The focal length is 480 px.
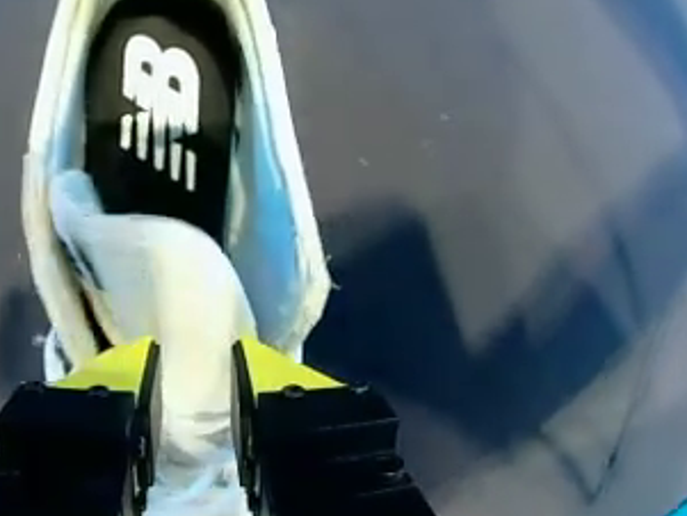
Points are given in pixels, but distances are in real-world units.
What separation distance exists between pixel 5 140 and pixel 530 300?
29.3cm

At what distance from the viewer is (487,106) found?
0.829 ft

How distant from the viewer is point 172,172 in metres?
0.168

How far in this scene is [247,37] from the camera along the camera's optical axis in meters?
0.125

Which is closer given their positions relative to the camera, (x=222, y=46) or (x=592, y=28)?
(x=222, y=46)

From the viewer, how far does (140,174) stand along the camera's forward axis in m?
0.163

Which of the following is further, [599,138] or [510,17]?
[599,138]

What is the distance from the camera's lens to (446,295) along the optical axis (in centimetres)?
25.2

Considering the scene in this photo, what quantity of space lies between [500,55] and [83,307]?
0.818 feet

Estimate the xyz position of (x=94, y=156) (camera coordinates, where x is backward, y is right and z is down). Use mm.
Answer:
(-154, -89, -35)

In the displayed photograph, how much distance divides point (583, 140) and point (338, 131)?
0.167m

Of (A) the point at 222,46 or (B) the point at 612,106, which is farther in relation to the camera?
(B) the point at 612,106

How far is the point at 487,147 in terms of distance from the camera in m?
0.254

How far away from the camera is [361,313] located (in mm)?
238

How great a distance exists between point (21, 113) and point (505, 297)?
0.271m

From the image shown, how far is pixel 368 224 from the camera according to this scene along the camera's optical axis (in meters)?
0.236

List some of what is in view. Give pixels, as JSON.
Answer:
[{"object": "white lace-up sneaker", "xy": [170, 147]}]

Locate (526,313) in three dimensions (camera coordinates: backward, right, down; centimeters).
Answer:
(-27.0, 10.8, 3.6)
